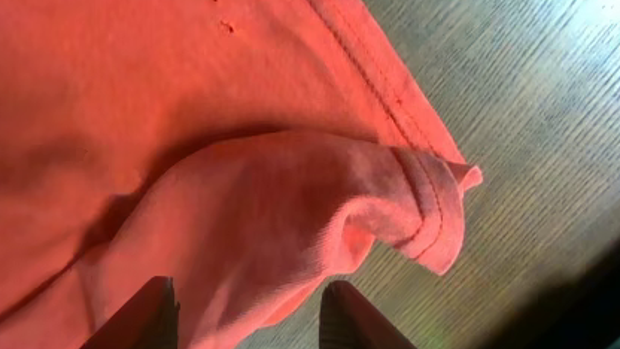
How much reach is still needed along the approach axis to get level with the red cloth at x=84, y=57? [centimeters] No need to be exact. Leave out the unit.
11
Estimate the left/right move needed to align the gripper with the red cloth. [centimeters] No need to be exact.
6 left
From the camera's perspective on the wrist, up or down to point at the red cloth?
up
